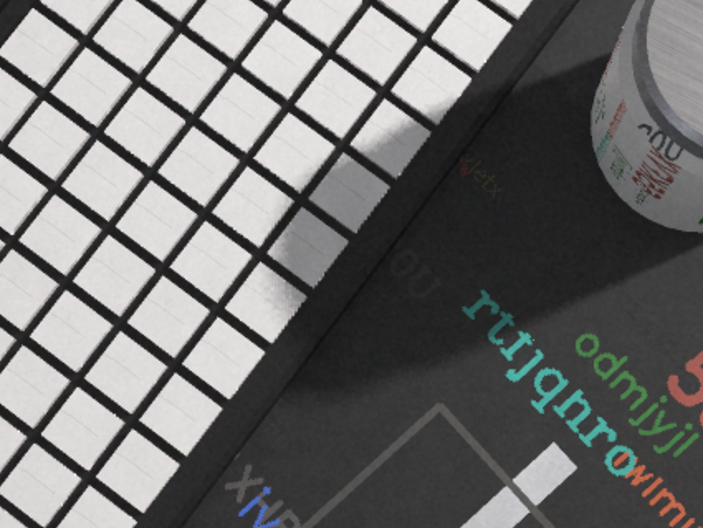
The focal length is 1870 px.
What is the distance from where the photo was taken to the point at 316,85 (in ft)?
1.71

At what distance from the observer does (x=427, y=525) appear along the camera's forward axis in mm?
518

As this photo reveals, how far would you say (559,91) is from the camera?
53.5 centimetres

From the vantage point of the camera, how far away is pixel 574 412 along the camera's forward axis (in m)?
0.52

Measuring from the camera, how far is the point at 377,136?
0.52 metres
